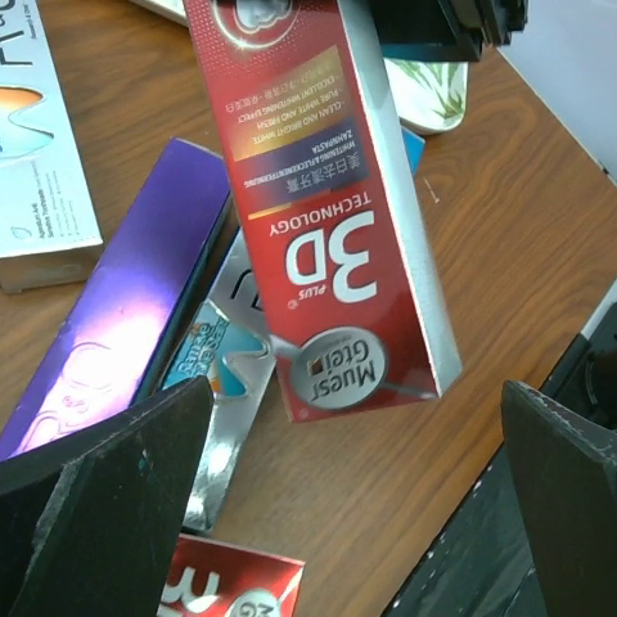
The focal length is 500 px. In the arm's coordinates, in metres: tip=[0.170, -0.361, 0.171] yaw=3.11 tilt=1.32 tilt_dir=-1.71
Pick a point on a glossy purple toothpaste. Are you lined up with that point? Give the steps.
Glossy purple toothpaste: at (107, 356)
Going straight down, the gripper lands at: (327, 415)
Error right in the image ≈ -0.078 m
Error up in the image ≈ 0.038 m
Image right, in the arm's axes = (cos(yaw), sin(yaw)) = (cos(3.11), sin(3.11)) = (-1.000, 0.032)
Image up, in the arm's axes = (-sin(yaw), cos(yaw)) = (-0.032, -1.000)
Move = error right × image right + error up × image up = -0.078 × (-1.000, 0.032) + 0.038 × (-0.032, -1.000) = (0.077, -0.040) m
New position = tip + move = (0.170, -0.361) + (0.077, -0.040) = (0.247, -0.401) m
Length of the move = √(0.077² + (-0.040)²) = 0.087 m
Lined up (within 0.02 m)? 0.087 ≥ 0.02, so no
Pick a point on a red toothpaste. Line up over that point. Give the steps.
Red toothpaste: at (306, 118)
Going straight down, the gripper lands at: (327, 415)
Error right in the image ≈ -0.026 m
Error up in the image ≈ 0.086 m
Image right, in the arm's axes = (cos(yaw), sin(yaw)) = (cos(3.11), sin(3.11)) = (-1.000, 0.032)
Image up, in the arm's axes = (-sin(yaw), cos(yaw)) = (-0.032, -1.000)
Move = error right × image right + error up × image up = -0.026 × (-1.000, 0.032) + 0.086 × (-0.032, -1.000) = (0.023, -0.087) m
New position = tip + move = (0.170, -0.361) + (0.023, -0.087) = (0.193, -0.448) m
Length of the move = √(0.023² + (-0.087)²) = 0.090 m
Lined up to begin with (within 0.02 m)? 0.090 ≥ 0.02, so no
